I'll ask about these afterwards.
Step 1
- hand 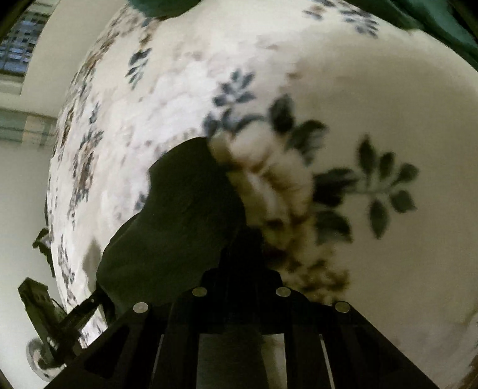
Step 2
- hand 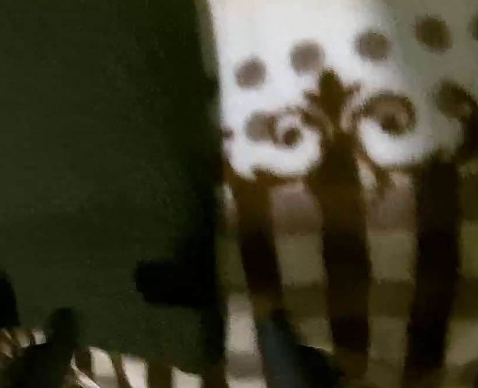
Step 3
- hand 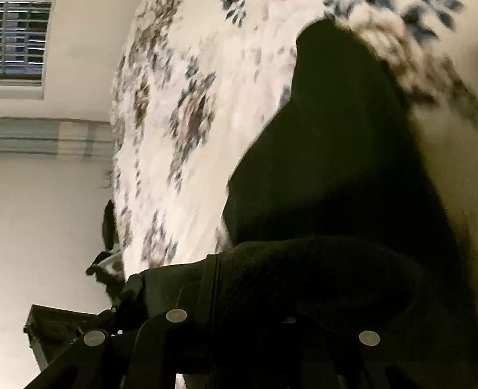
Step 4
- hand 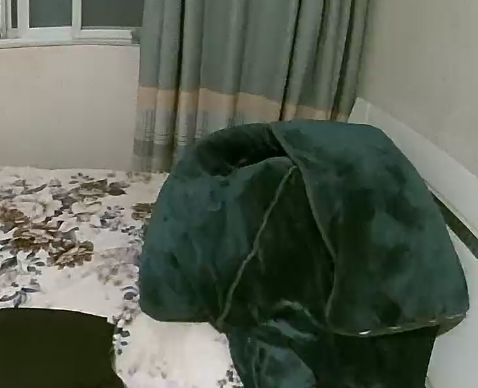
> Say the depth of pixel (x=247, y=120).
~1739 millimeters
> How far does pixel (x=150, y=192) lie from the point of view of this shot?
~1423 millimeters
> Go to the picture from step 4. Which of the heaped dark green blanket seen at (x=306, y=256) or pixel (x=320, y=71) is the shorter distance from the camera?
the heaped dark green blanket seen at (x=306, y=256)
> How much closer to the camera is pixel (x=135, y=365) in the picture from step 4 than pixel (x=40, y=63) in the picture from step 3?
555 millimeters
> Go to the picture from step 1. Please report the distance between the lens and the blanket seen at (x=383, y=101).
~73 millimeters
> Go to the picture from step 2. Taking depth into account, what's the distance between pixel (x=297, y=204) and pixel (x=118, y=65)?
~78 millimeters
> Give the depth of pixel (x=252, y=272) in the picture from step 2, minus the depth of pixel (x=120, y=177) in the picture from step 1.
-38 millimeters
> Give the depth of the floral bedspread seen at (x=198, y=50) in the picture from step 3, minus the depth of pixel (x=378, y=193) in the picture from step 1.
389 millimeters
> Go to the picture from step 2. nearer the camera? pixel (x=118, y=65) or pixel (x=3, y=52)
pixel (x=118, y=65)
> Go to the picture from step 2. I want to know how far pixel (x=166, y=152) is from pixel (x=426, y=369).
~121 millimeters
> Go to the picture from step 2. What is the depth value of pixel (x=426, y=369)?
~106 millimeters
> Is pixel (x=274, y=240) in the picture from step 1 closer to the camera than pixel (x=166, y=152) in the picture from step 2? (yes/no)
yes
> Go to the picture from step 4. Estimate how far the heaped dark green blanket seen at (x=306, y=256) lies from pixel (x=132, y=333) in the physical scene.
~453 millimeters
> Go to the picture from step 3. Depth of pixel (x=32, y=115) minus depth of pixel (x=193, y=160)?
~1090 millimeters
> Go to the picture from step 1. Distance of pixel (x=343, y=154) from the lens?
~84 millimeters
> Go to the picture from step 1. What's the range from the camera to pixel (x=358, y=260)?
~77 millimeters
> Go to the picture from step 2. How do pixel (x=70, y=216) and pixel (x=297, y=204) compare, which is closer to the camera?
pixel (x=297, y=204)
